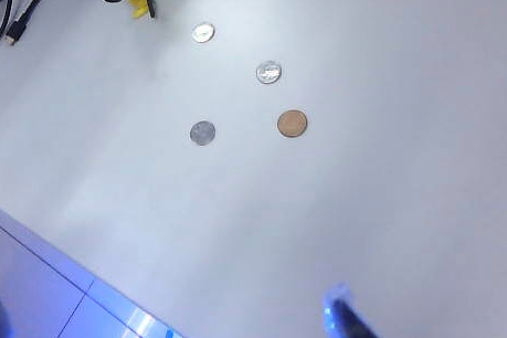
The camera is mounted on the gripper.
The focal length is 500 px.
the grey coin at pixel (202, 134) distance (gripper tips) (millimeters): 265
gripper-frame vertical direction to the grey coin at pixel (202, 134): down
